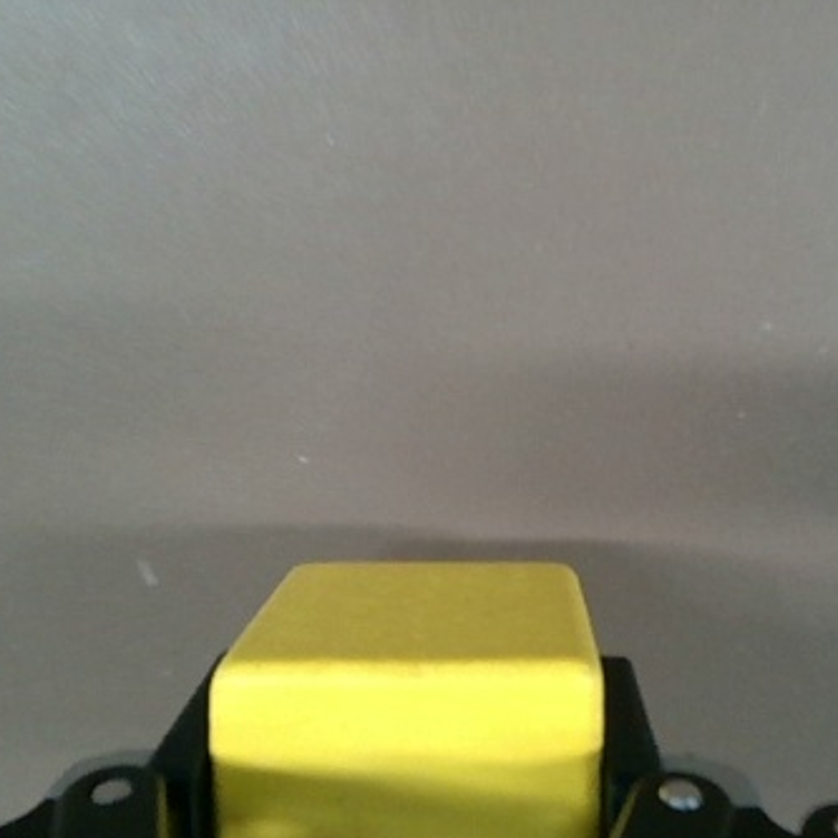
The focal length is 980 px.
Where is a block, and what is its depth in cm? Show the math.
Pixel: (406, 710)
Edge pixels: (215, 759), (597, 759)
Span in pixels = 597 − 215 = 382 px
Physical span ≈ 4.9 cm
Distance = focal length × physical span ÷ span in pixels = 980 × 4.9 ÷ 382 = 12.6 cm
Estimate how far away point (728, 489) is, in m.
0.204
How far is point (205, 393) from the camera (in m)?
0.205
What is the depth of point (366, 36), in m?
0.193
